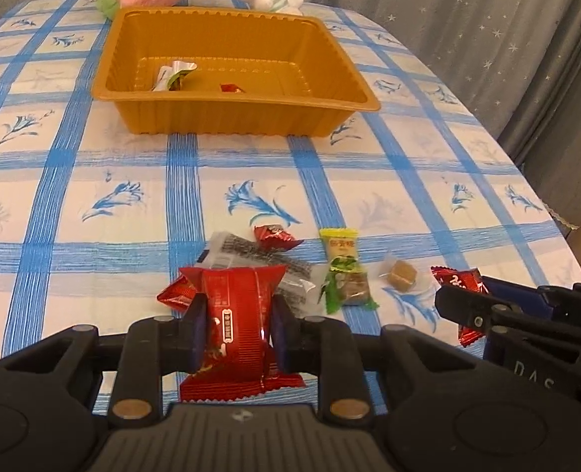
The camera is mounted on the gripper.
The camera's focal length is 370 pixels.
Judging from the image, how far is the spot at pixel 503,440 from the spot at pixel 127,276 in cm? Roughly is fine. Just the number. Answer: 24
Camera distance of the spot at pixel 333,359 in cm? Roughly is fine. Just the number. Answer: 8
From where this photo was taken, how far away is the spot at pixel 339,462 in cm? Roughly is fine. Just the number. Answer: 5
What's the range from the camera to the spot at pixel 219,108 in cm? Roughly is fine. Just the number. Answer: 31
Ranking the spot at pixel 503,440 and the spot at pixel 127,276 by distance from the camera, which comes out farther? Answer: spot at pixel 127,276
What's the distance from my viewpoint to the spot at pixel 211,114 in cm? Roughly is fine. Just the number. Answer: 32
